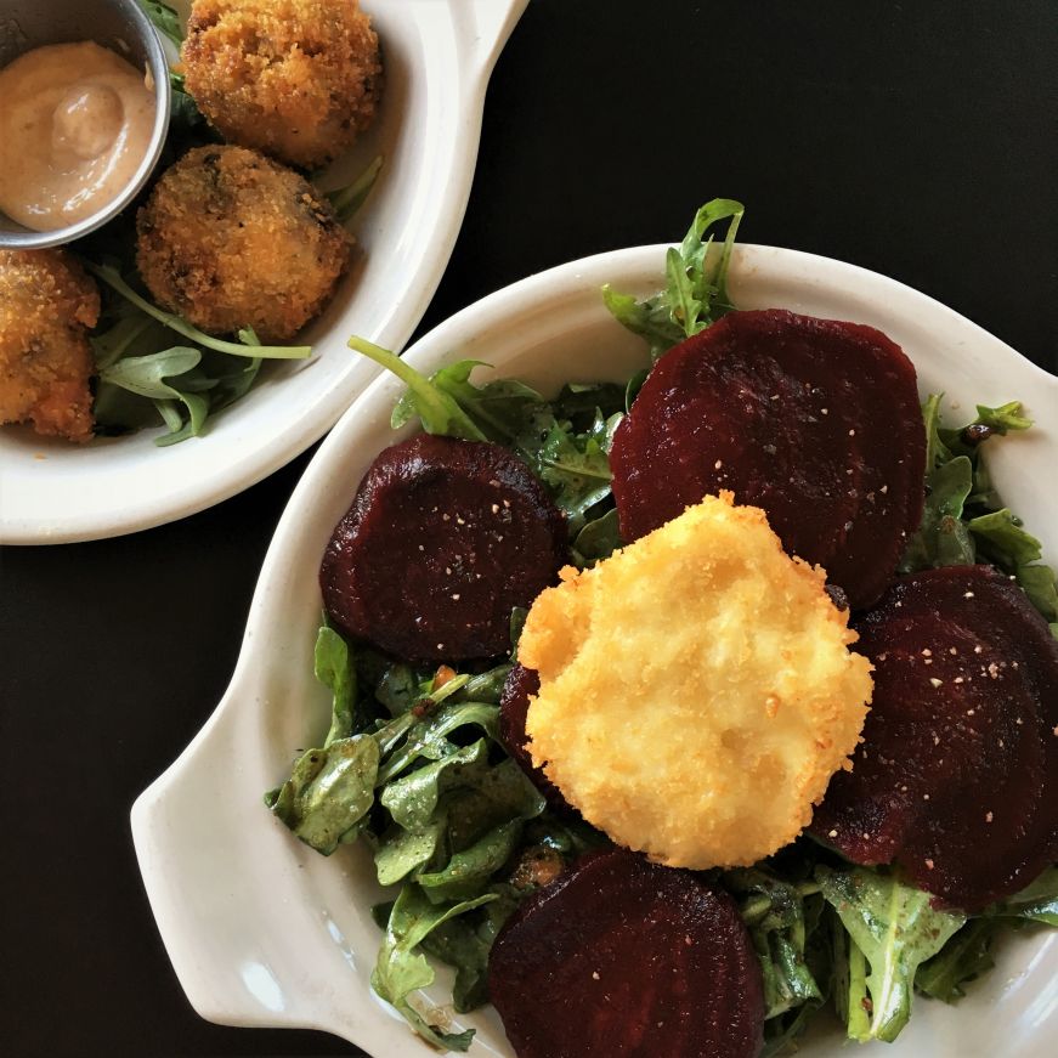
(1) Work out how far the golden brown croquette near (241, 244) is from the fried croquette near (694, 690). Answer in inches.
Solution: 5.6 inches
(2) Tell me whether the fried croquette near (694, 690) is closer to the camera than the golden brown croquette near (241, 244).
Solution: yes
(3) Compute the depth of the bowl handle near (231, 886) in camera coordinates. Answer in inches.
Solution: 10.8 inches
